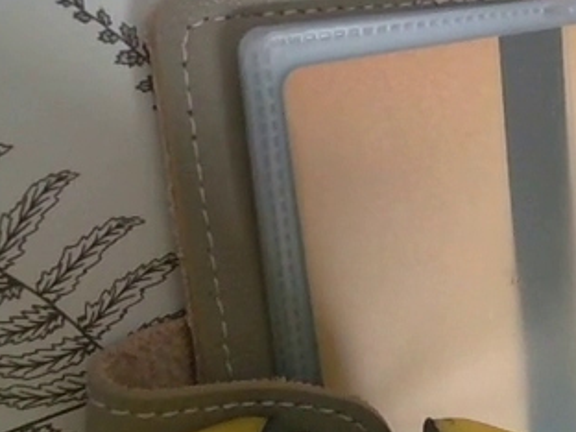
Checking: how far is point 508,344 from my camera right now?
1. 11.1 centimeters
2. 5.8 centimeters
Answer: 1.
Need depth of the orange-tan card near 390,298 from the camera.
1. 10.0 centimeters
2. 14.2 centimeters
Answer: 1.
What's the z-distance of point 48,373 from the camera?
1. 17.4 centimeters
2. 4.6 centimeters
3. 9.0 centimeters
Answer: 3.
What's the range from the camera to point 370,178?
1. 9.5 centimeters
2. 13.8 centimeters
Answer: 1.
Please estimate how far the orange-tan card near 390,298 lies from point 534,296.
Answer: 2.8 centimeters.
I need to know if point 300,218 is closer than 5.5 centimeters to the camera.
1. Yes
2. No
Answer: 2.
